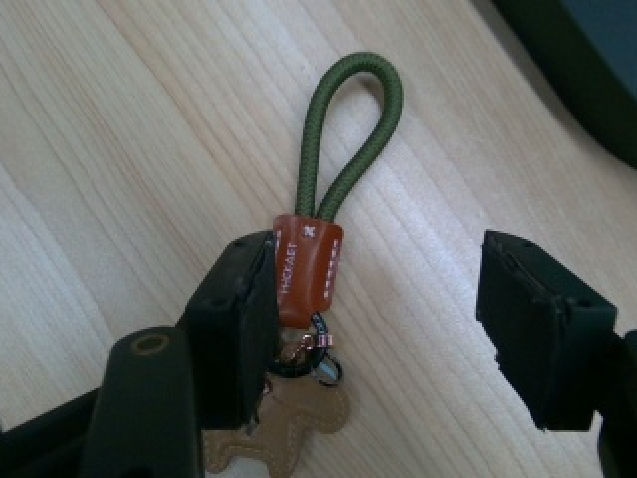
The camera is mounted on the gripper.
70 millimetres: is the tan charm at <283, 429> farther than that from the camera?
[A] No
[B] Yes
B
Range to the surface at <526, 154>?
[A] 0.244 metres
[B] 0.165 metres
B
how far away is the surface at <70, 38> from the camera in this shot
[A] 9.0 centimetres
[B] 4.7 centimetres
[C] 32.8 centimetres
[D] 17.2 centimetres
D
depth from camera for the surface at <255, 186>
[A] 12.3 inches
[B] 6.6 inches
B
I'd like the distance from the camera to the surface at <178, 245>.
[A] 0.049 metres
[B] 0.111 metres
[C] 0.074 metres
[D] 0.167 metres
D
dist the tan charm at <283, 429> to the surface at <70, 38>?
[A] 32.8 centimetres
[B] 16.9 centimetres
B
